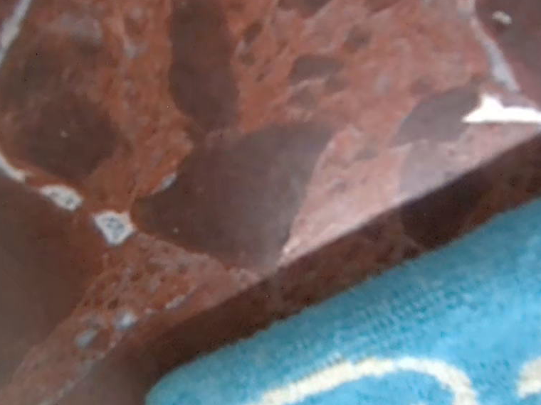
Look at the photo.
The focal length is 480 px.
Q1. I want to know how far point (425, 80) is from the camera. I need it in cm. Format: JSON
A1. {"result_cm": 7.8}

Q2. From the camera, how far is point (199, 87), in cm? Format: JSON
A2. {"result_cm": 7.1}

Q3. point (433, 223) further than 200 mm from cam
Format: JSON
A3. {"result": false}

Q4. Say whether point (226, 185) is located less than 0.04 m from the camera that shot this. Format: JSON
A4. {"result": false}

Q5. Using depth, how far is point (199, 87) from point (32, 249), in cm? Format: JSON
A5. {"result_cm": 3.7}

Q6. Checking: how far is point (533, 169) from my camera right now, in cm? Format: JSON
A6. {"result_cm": 8.7}

